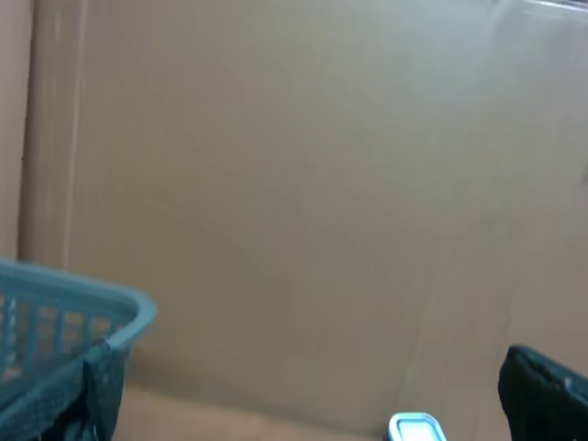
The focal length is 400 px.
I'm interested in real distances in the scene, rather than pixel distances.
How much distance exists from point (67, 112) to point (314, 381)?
2.118 ft

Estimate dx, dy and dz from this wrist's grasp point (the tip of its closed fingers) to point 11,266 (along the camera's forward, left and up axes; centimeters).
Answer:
(43.5, 37.2, -2.6)

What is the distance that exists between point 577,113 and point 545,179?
0.352ft

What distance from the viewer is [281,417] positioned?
0.724 meters

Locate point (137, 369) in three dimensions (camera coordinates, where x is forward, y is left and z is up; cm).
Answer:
(77.2, 30.0, -28.6)

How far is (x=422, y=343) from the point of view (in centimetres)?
67.4

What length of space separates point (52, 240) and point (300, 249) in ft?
1.541

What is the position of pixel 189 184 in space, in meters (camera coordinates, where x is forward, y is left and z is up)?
(0.689, 0.179, 0.062)

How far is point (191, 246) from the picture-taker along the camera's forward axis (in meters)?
0.708

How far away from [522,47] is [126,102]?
2.089 ft

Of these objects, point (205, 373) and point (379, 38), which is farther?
point (205, 373)

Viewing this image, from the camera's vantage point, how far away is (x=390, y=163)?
63.0 centimetres

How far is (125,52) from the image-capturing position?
66.9 centimetres

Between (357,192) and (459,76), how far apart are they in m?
0.236

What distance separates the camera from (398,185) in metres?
0.633

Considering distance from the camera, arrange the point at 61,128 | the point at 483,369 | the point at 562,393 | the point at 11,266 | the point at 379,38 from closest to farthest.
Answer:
the point at 562,393, the point at 11,266, the point at 379,38, the point at 483,369, the point at 61,128

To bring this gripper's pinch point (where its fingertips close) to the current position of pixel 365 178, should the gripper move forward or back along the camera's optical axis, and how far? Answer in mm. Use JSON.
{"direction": "forward", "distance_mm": 544}

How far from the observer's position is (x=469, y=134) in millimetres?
606

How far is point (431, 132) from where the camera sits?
0.614 metres

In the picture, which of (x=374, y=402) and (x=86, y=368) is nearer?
(x=86, y=368)

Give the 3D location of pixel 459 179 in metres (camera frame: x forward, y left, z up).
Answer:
(0.619, -0.262, 0.065)

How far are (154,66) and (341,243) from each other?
1.394 ft

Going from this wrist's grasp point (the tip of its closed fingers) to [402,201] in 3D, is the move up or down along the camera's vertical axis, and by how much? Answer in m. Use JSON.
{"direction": "up", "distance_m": 0.065}

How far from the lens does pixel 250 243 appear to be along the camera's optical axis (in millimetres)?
689

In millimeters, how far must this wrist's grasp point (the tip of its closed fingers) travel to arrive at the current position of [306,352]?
645

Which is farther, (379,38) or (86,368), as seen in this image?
(379,38)

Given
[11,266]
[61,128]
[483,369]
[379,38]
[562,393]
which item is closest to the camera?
[562,393]
